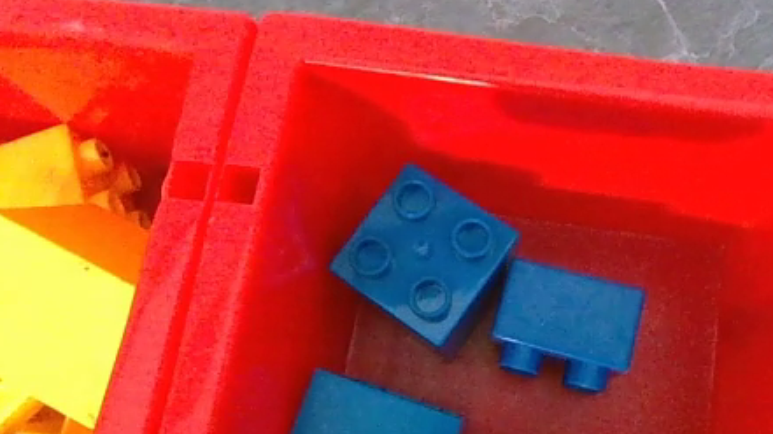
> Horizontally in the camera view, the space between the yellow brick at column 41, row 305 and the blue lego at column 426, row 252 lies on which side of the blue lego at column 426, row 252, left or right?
left
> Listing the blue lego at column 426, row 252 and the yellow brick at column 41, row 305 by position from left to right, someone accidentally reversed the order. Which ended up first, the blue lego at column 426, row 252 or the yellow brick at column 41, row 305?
the blue lego
